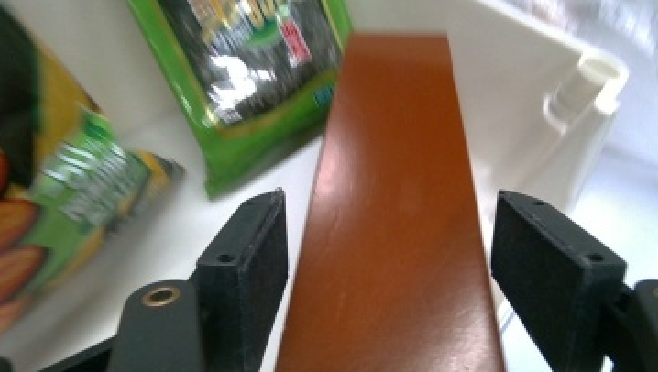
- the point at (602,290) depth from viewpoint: 65 millimetres
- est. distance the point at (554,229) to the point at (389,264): 34 millimetres
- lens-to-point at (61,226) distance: 130 millimetres
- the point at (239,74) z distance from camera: 185 millimetres
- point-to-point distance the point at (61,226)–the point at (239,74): 95 millimetres
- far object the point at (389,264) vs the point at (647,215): The point at (647,215)
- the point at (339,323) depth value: 75 millimetres
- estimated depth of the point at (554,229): 77 millimetres
